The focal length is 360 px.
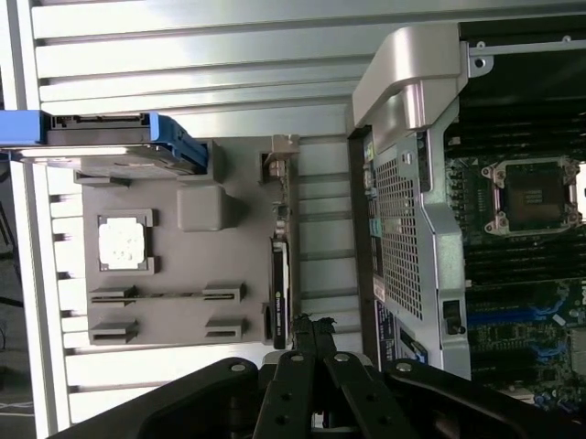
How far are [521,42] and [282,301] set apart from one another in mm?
232

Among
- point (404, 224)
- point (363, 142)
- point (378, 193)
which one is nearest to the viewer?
point (404, 224)

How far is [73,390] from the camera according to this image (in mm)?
377

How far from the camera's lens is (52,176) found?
366 millimetres

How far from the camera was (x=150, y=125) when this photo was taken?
0.21 metres

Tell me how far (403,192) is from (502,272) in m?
0.18

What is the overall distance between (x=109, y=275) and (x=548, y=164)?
447 mm

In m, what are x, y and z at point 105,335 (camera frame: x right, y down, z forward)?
(-0.178, 0.106, 0.341)

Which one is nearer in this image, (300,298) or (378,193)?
(378,193)

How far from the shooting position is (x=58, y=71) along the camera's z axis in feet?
1.20

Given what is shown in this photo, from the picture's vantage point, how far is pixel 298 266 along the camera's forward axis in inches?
14.51

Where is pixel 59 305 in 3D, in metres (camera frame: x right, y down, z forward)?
(-0.242, 0.084, 0.370)

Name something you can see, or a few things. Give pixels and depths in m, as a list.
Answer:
- case wall [412,183]: 0.229 m
- gpu [277,293]: 0.290 m

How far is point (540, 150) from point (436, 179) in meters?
0.21

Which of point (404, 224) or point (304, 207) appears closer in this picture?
point (404, 224)

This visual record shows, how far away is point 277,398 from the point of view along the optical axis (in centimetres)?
8.4

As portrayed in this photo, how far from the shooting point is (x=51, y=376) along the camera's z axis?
374 mm

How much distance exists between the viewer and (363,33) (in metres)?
0.36
